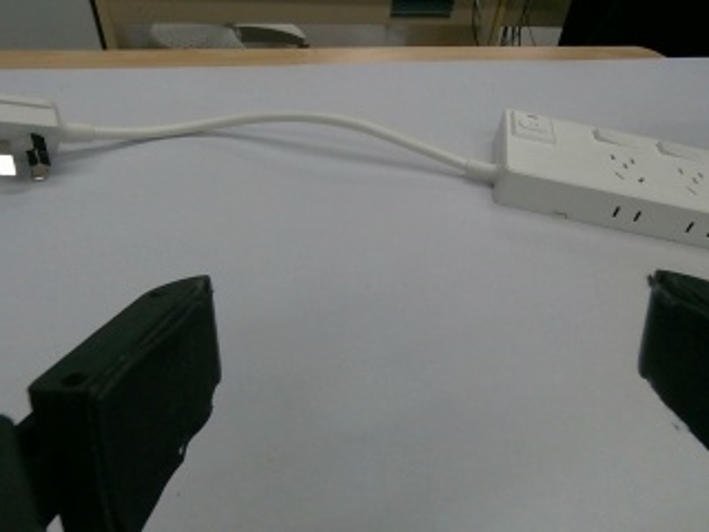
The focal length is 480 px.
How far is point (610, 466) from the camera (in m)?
0.175
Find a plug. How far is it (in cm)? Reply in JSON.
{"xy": [14, 125], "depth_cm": 23.9}
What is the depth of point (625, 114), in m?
0.426
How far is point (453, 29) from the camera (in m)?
1.586
